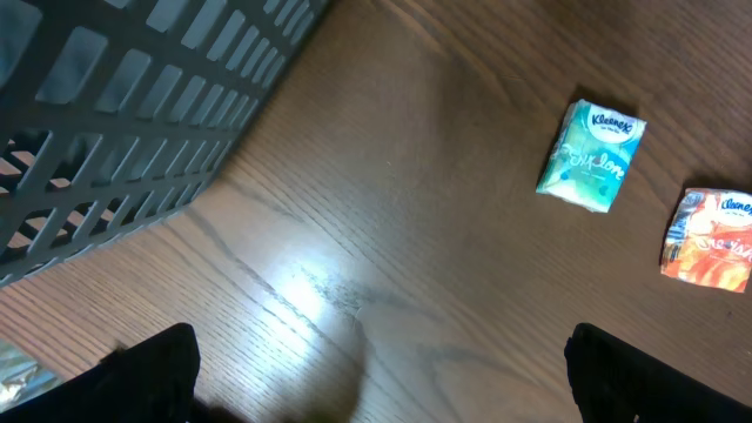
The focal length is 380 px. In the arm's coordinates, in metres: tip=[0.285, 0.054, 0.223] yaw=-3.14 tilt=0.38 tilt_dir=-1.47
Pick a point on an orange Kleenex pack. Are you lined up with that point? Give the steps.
Orange Kleenex pack: at (706, 259)
Spot straight below the gripper: (388, 229)
Offset right in the image: about 0.242 m
Offset up in the image: about -0.014 m
Image right, in the arm's axes = (cos(yaw), sin(yaw)) = (cos(-3.14), sin(-3.14)) = (-1.000, -0.002)
Image up, in the arm's axes = (-sin(yaw), cos(yaw)) = (0.002, -1.000)
Move = offset right * image right + offset up * image up = 0.242 * (-1.000, -0.002) + (-0.014) * (0.002, -1.000) = (-0.242, 0.014) m
Target = tip + move = (0.285, 0.054) + (-0.242, 0.014) = (0.043, 0.068) m
Distance to move = sqrt((-0.242)^2 + 0.014^2) = 0.242 m
Lined up (within 0.02 m)? 0.242 >= 0.02, so no
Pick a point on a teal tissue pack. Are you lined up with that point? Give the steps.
Teal tissue pack: at (602, 133)
Spot straight below the gripper: (388, 229)
Offset right in the image: about 0.157 m
Offset up in the image: about 0.079 m
Image right, in the arm's axes = (cos(yaw), sin(yaw)) = (cos(-3.14), sin(-3.14)) = (-1.000, -0.002)
Image up, in the arm's axes = (-sin(yaw), cos(yaw)) = (0.002, -1.000)
Move = offset right * image right + offset up * image up = 0.157 * (-1.000, -0.002) + 0.079 * (0.002, -1.000) = (-0.157, -0.079) m
Target = tip + move = (0.285, 0.054) + (-0.157, -0.079) = (0.128, -0.025) m
Distance to move = sqrt((-0.157)^2 + (-0.079)^2) = 0.176 m
Lined up (within 0.02 m)? 0.176 >= 0.02, so no
